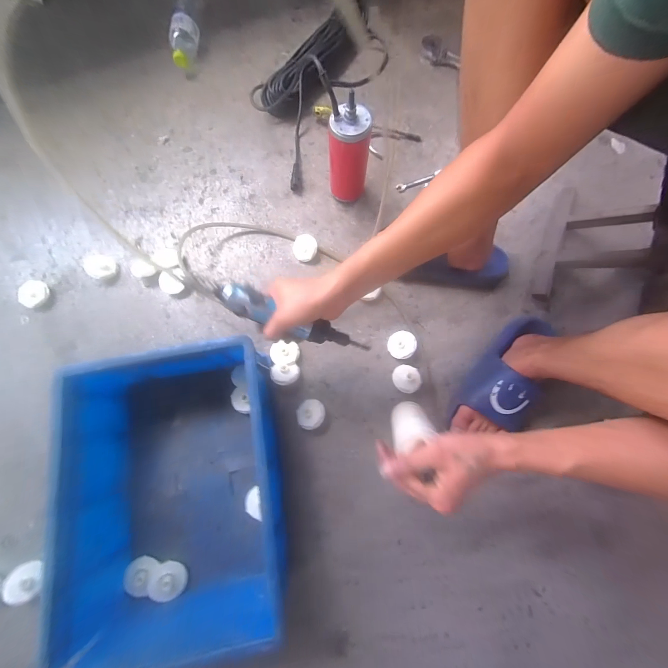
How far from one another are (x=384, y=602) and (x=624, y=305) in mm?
741

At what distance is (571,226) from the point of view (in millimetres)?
616

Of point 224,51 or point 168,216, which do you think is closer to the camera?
point 168,216

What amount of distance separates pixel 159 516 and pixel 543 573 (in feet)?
2.253

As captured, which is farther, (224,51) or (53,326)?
(224,51)

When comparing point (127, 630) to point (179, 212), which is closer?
point (127, 630)

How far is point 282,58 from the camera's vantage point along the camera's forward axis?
764mm

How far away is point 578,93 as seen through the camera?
226mm

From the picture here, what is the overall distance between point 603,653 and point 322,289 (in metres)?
0.738

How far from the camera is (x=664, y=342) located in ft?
0.816

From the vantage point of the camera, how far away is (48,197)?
2.118 feet

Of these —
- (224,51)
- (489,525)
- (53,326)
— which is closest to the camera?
(489,525)

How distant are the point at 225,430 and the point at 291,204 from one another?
1.662ft

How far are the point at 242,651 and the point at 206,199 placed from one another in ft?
2.612

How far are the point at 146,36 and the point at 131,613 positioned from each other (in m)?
1.457

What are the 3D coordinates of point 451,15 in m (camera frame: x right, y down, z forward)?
(0.335, -0.905, 0.810)

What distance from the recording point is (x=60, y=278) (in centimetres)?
62.1

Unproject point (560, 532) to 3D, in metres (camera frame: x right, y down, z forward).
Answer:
(0.404, 0.353, 0.507)

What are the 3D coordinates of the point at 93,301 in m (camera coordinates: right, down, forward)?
(-0.514, -0.068, 0.609)

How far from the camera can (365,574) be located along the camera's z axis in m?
0.488

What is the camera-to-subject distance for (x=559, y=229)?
619mm

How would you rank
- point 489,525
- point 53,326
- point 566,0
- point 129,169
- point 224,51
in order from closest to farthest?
point 566,0 < point 489,525 < point 53,326 < point 129,169 < point 224,51

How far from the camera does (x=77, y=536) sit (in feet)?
1.394
